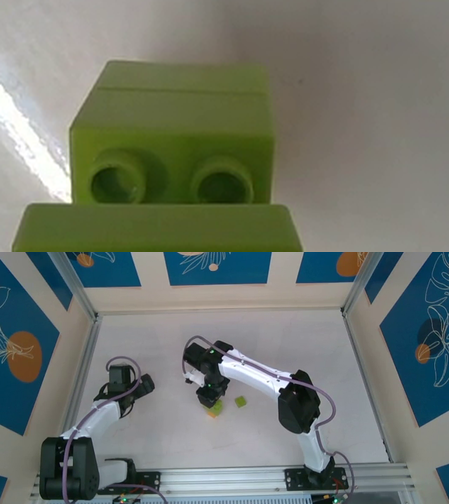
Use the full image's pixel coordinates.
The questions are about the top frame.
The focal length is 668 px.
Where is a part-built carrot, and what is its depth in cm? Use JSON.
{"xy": [173, 132], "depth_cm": 10.1}
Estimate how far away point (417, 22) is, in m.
0.16
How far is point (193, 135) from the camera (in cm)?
10.0
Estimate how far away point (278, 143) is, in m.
0.18
